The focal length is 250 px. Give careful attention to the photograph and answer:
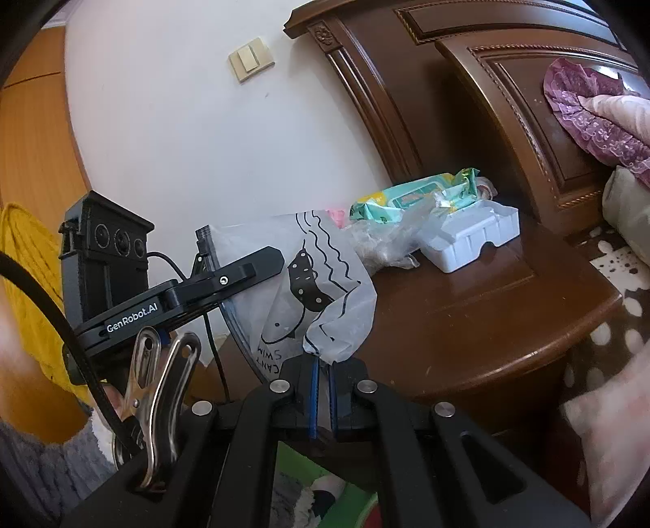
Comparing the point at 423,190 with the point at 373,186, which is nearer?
the point at 423,190

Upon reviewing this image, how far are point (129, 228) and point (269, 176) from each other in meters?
0.38

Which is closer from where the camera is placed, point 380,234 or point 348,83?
point 380,234

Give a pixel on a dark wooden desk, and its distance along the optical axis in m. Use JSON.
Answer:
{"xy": [488, 309], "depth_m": 0.169}

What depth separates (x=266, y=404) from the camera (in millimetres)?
69

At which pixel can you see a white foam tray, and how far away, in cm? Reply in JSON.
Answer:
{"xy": [471, 236], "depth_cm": 22.0}

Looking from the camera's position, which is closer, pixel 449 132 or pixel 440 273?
pixel 440 273

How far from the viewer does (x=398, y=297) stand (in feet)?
0.80

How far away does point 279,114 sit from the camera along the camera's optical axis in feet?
1.41

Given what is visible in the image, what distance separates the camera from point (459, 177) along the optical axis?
0.31 meters

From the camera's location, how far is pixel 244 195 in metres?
0.53

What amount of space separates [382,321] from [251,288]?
133 millimetres

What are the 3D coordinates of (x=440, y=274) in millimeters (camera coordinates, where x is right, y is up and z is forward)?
(120, -2, 241)

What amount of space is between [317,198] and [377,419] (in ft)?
1.60

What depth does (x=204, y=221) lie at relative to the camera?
1.916 feet

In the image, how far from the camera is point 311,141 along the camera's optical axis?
17.69 inches

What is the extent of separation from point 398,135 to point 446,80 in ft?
0.50

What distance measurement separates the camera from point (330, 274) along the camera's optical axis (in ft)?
0.44

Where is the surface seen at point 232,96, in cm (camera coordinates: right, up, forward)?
(-20.1, 38.2, 41.7)

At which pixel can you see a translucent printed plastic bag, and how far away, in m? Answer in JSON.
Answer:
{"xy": [309, 284], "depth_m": 0.134}
